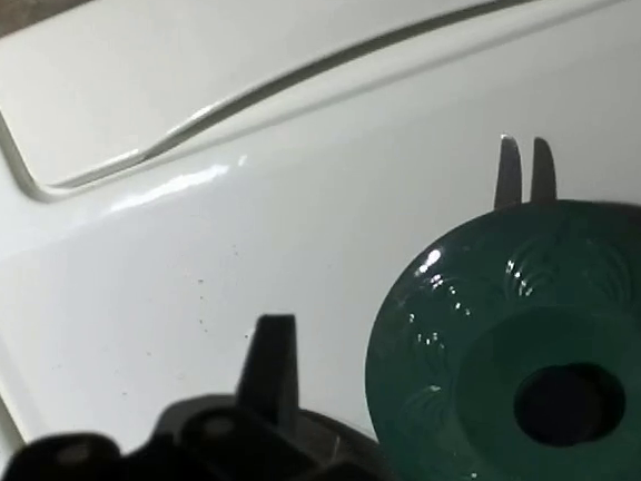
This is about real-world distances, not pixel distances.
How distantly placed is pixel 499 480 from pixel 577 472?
4.9 cm

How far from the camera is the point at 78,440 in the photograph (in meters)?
0.110

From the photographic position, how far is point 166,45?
22.65 inches

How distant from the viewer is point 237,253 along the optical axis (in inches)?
22.11

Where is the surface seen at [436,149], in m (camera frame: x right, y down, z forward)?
(0.075, -0.058, 0.520)

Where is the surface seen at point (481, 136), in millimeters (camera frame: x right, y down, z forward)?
(102, -66, 513)

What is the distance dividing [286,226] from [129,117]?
0.136 meters

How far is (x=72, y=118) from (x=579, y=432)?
0.402 meters

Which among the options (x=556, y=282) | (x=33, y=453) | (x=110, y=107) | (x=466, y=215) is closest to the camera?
(x=33, y=453)

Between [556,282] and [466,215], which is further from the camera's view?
[466,215]

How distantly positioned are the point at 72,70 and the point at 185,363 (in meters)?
0.226

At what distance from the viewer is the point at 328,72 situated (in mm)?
532

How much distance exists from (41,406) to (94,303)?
97 millimetres

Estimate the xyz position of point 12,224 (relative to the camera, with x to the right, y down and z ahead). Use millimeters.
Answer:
(-216, -11, 589)

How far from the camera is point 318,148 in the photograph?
53.2 centimetres

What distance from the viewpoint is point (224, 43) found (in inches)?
22.07

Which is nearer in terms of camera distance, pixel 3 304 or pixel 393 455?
pixel 393 455

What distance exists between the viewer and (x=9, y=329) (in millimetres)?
606

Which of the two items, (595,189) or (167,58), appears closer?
(595,189)

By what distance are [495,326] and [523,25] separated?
187 millimetres

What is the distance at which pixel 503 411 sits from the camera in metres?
0.502

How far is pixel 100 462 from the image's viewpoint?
10.8 centimetres

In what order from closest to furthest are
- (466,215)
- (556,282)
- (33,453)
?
(33,453) → (556,282) → (466,215)
